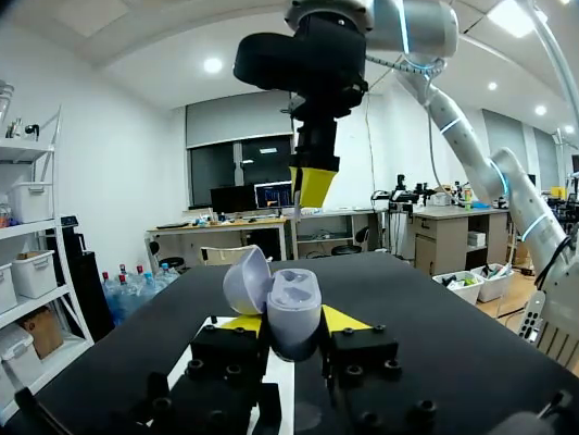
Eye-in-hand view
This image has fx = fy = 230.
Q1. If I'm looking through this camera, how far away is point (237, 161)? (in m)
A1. 3.14 m

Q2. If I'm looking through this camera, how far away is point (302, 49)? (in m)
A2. 0.15 m

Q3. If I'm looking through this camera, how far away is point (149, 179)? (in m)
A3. 2.50 m

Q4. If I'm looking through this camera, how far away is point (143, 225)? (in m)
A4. 2.33 m

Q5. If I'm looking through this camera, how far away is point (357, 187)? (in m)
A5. 2.86 m

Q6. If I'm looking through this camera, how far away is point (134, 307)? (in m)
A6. 1.36 m

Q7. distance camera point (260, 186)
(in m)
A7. 2.63 m

